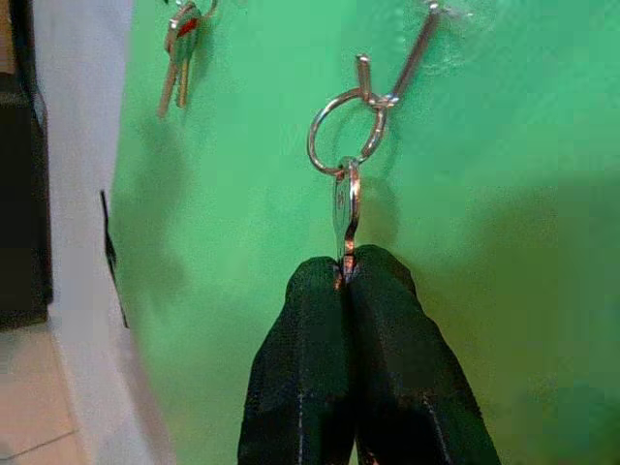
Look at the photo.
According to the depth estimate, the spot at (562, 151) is 7 cm from the camera.
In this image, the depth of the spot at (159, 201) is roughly 22 cm.
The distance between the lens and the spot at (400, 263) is 9 cm.
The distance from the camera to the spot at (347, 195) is 10 cm.
